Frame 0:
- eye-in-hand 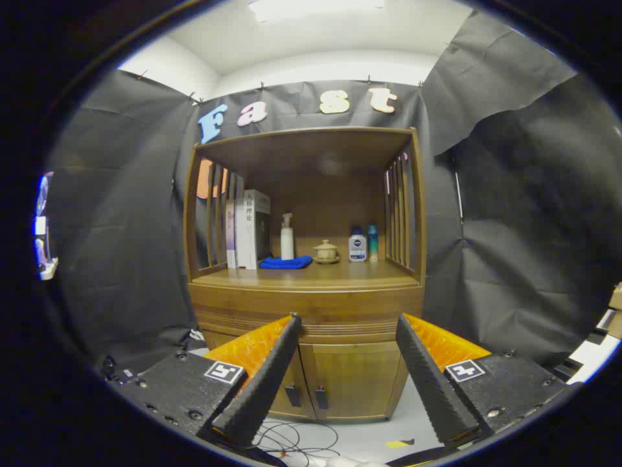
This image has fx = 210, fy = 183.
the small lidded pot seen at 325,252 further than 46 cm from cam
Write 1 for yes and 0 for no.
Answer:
1
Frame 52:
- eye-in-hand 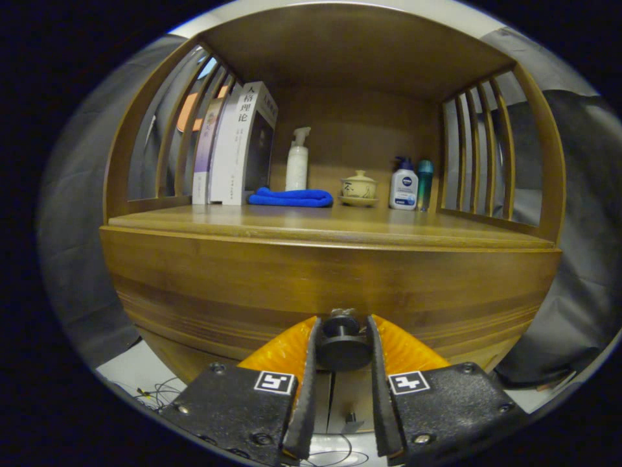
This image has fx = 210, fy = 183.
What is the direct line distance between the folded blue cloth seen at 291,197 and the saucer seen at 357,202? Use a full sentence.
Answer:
The Euclidean distance from the folded blue cloth seen at 291,197 to the saucer seen at 357,202 measures 13.7 cm.
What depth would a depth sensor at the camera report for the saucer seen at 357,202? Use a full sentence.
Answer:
By my estimate, the saucer seen at 357,202 is 39.9 cm from the camera.
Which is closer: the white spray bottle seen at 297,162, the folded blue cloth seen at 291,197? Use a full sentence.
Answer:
In the depth comparison of the white spray bottle seen at 297,162 and the folded blue cloth seen at 291,197, the closer one is the folded blue cloth.
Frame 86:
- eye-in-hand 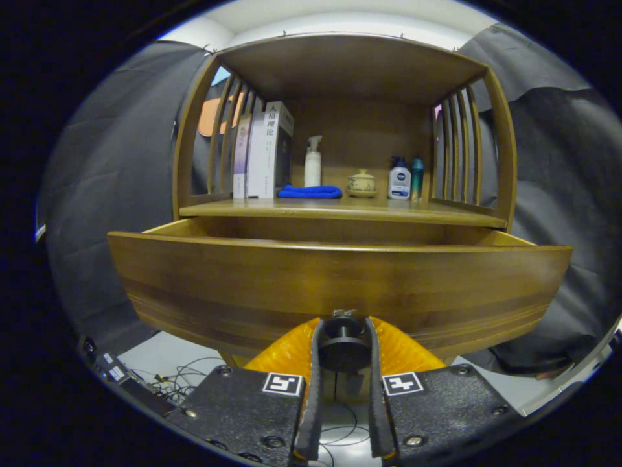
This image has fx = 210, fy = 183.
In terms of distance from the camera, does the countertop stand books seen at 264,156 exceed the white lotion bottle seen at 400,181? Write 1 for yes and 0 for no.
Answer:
0
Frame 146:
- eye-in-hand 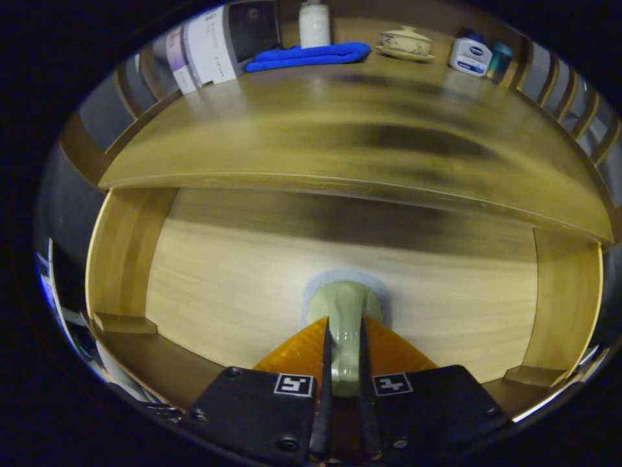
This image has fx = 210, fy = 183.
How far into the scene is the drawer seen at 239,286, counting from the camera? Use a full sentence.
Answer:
In camera coordinates, the drawer seen at 239,286 has a depth of 19.5 cm.
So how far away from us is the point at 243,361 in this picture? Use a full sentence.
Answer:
Measured from the camera, the point at 243,361 is 16.1 cm away.
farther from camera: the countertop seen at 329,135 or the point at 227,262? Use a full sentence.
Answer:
From the camera's viewpoint, the farther of the countertop seen at 329,135 and the point at 227,262 is the point at 227,262.
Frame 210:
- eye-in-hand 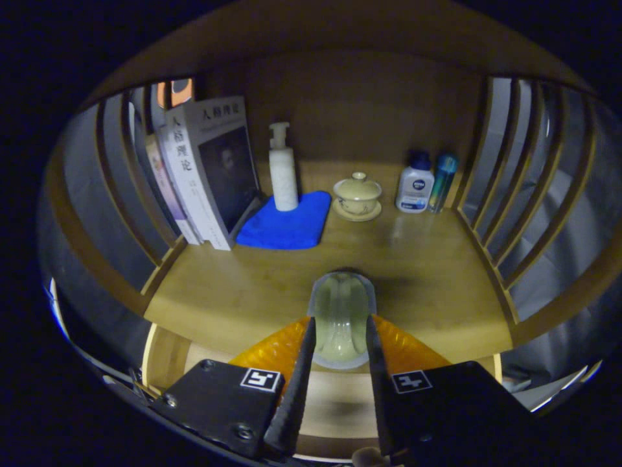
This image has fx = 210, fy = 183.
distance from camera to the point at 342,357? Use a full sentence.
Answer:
Looking through the camera, the point at 342,357 is about 15.5 cm away.
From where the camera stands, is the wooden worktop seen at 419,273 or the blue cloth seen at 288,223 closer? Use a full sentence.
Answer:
In this photo, of the wooden worktop seen at 419,273 and the blue cloth seen at 288,223, the one closer to the camera is the wooden worktop.
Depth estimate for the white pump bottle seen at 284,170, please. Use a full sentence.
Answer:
The white pump bottle seen at 284,170 lies at roughly 34.3 cm from the camera.
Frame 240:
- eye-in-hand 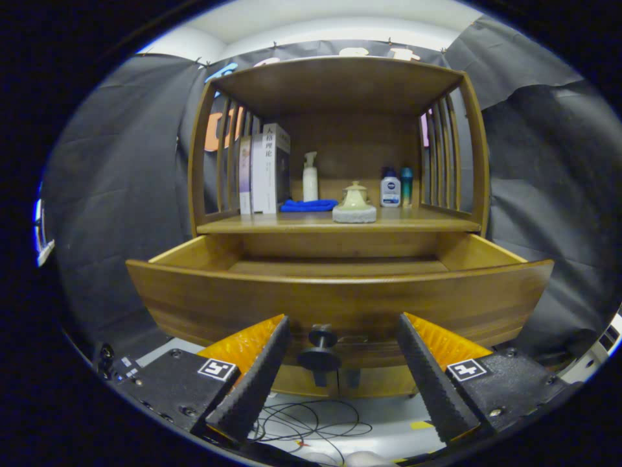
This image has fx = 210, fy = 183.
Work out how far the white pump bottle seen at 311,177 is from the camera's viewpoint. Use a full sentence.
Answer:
The white pump bottle seen at 311,177 sits 60.7 cm from the camera.
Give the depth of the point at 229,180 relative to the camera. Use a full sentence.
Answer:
Seen from the camera, the point at 229,180 lies at a depth of 49.5 cm.
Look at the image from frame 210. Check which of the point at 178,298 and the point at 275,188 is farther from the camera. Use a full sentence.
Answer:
Comparing the point at 275,188 and the point at 178,298, the more distant object is the point at 275,188.
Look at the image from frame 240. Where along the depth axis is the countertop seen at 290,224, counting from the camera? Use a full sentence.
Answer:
The depth of the countertop seen at 290,224 is 34.8 cm.
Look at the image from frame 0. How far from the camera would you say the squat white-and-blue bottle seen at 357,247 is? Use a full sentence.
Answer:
The depth at the squat white-and-blue bottle seen at 357,247 is 70.6 cm.
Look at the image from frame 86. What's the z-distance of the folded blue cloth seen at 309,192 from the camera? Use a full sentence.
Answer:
The photo places the folded blue cloth seen at 309,192 at a depth of 45.9 cm.
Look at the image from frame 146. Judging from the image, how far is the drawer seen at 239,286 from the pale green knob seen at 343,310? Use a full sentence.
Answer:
The distance separating the drawer seen at 239,286 and the pale green knob seen at 343,310 is roughly 11.5 cm.
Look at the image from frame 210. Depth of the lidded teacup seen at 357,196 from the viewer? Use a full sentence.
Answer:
The range from the camera to the lidded teacup seen at 357,196 is 32.2 cm.
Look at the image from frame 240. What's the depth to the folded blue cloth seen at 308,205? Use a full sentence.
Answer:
The estimated depth of the folded blue cloth seen at 308,205 from the camera is 53.0 cm.
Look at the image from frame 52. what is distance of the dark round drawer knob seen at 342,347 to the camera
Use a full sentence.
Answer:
The distance from the camera to the dark round drawer knob seen at 342,347 comes out to 10.0 cm.
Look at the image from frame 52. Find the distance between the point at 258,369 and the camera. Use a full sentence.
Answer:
The distance from the camera to the point at 258,369 is 7.6 cm.
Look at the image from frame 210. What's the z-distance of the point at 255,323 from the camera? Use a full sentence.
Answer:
The point at 255,323 appears at a camera distance of 22.4 cm.
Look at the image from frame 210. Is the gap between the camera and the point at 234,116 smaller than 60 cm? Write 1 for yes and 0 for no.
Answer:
1
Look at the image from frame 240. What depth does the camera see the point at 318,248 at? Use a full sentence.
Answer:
Along the camera's viewing axis, the point at 318,248 is 46.8 cm out.
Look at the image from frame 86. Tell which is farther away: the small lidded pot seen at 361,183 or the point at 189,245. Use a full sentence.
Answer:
Between the small lidded pot seen at 361,183 and the point at 189,245, the object deeper in the scene is the small lidded pot seen at 361,183.
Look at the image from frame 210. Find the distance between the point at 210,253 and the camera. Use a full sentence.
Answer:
Along the camera's viewing axis, the point at 210,253 is 33.0 cm out.
